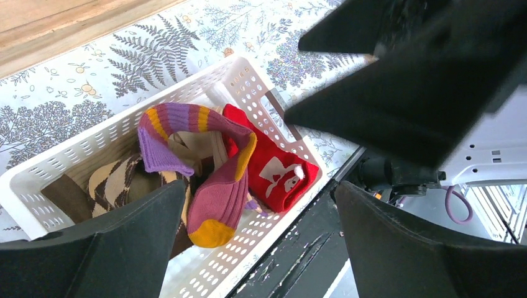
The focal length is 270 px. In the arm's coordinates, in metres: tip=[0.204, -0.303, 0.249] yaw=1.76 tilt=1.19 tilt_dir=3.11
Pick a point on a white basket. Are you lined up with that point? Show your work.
White basket: at (206, 271)
Where the gripper would land if lowered vertically: (177, 206)
Gap right in the image ~ 0.036 m
Gap up in the image ~ -0.079 m
Image right, in the arm's axes = (cos(yaw), sin(yaw)) = (cos(1.76), sin(1.76)) = (-0.188, 0.982)
Image up, in the arm's axes = (-sin(yaw), cos(yaw)) = (-0.982, -0.188)
Move = gap right * image right + gap up * image up = 0.036 * (-0.188, 0.982) + (-0.079) * (-0.982, -0.188) = (0.071, 0.050) m
Target = tip + move = (0.204, -0.303) + (0.071, 0.050) = (0.275, -0.253) m
Length of the move = sqrt(0.071**2 + 0.050**2) = 0.087 m
Lined up (within 0.02 m)? 0.087 >= 0.02, so no
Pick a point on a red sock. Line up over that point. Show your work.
Red sock: at (282, 175)
Where the gripper would land if lowered vertically: (177, 206)
Gap right in the image ~ 0.132 m
Gap up in the image ~ 0.045 m
Image right, in the arm's axes = (cos(yaw), sin(yaw)) = (cos(1.76), sin(1.76)) = (-0.188, 0.982)
Image up, in the arm's axes = (-sin(yaw), cos(yaw)) = (-0.982, -0.188)
Move = gap right * image right + gap up * image up = 0.132 * (-0.188, 0.982) + 0.045 * (-0.982, -0.188) = (-0.069, 0.121) m
Target = tip + move = (0.204, -0.303) + (-0.069, 0.121) = (0.135, -0.182) m
Length of the move = sqrt((-0.069)**2 + 0.121**2) = 0.139 m
Already lined up (within 0.02 m)? 0.139 >= 0.02, so no
